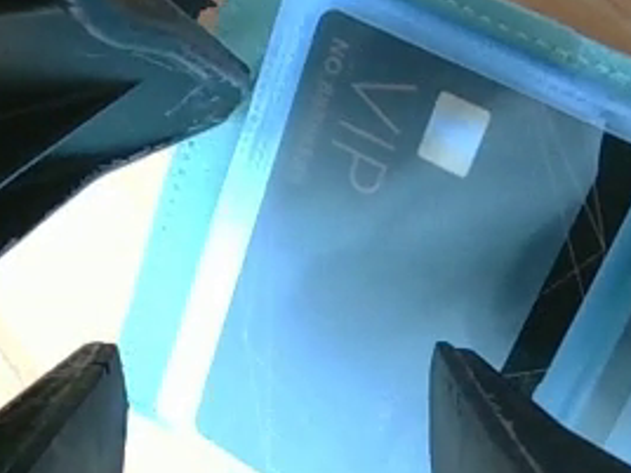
Prompt: Depth estimate for the point at (x=479, y=229), please. (in centimeters)
Response: about 15.8 centimeters

Prompt: The point at (x=238, y=90) or the point at (x=60, y=316): which one is nearer the camera?
Response: the point at (x=238, y=90)

Prompt: How far back from the lens is the point at (x=267, y=184), in centimeters?
Response: about 17.4 centimeters

Prompt: What's the range from the camera to the point at (x=321, y=43), in centimeters?
Response: about 16.3 centimeters

